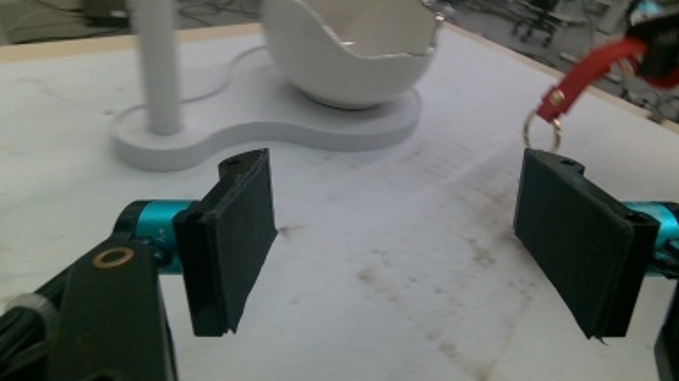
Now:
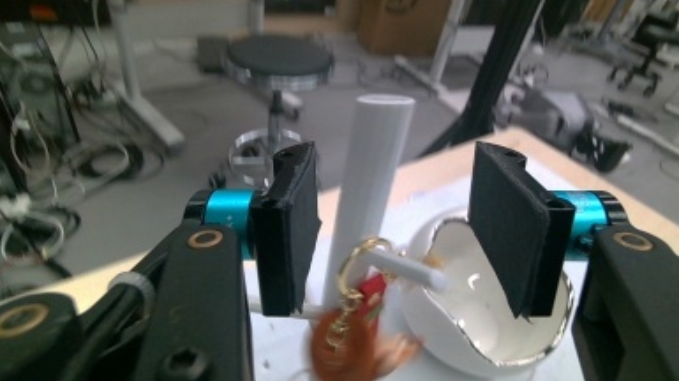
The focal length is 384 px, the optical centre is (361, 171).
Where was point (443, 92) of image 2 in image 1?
hidden
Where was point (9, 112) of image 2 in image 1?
out of view
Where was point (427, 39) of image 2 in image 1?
out of view
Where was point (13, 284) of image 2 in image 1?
out of view
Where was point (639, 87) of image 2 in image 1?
[538, 39]
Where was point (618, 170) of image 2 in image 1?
hidden
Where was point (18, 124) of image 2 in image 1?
out of view
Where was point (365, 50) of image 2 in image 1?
hidden
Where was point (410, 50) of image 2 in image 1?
hidden
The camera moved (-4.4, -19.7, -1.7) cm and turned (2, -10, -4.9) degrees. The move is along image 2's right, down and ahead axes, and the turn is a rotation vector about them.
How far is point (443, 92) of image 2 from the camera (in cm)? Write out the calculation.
In image 1: hidden, so can't triangulate
Depth by eye: about 232.7 cm
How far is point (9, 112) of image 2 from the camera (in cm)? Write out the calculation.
In image 1: out of view, so can't triangulate
Depth by eye: about 119.7 cm
